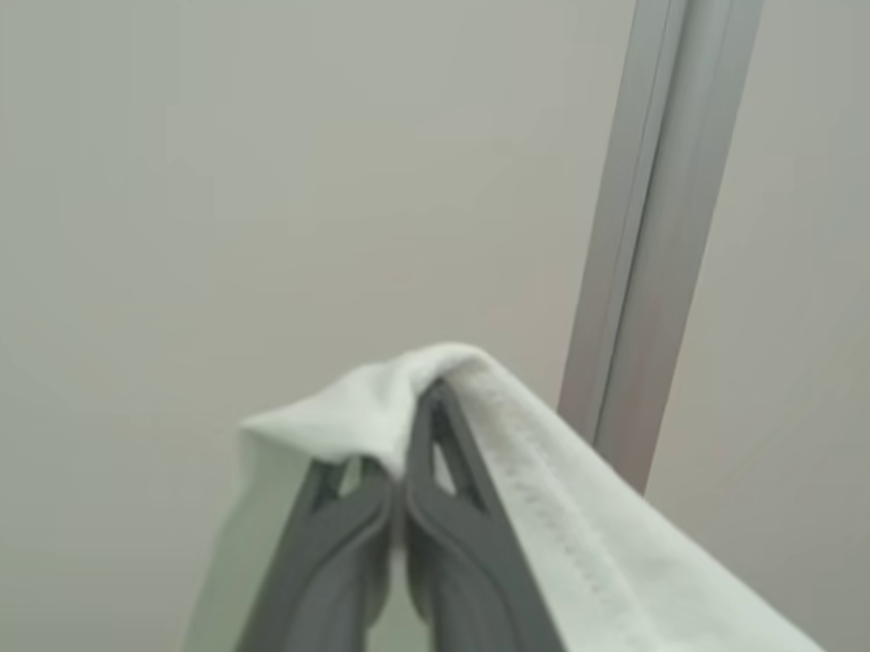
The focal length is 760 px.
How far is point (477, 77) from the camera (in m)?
0.385
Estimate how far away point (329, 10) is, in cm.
36.7
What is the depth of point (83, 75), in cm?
35.8
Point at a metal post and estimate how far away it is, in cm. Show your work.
Pixel: (680, 117)
Endpoints: (612, 126), (729, 149)
Size in the image = sqrt((729 - 612)^2 + (149 - 126)^2) = 119 px
Actual size: about 6.4 cm
Depth = focal length * actual size / size in the image = 760 * 6.4 / 119 = 40.9 cm
